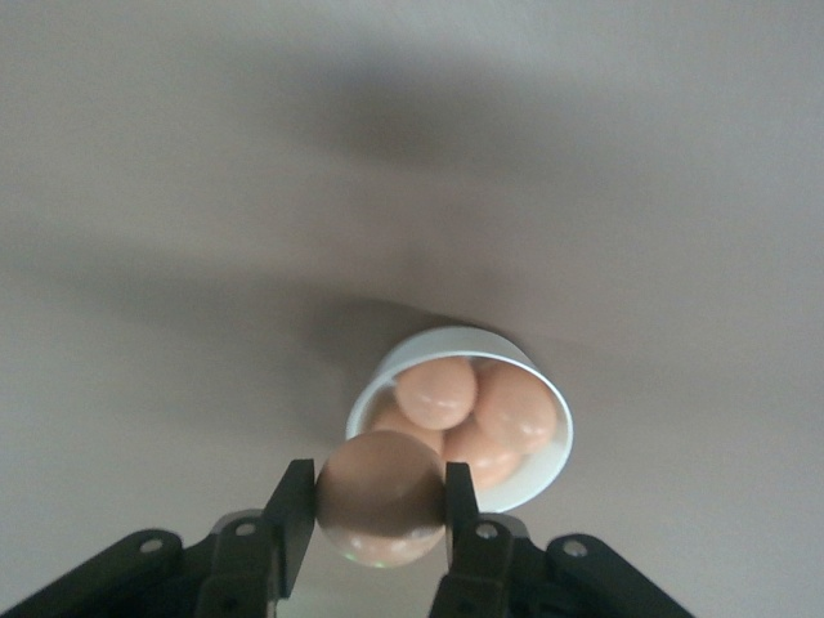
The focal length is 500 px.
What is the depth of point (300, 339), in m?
0.289
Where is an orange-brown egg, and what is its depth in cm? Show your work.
Location: (516, 412)
Opposite edges: (480, 390), (556, 428)
Apparent span = √((556 - 480)² + (428 - 390)²) = 85 px
Real span ≈ 4.3 cm
Distance from the camera = focal length × real span / apparent span = 500 × 4.3 / 85 = 25.3 cm
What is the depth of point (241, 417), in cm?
31.8
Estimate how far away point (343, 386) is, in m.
0.305
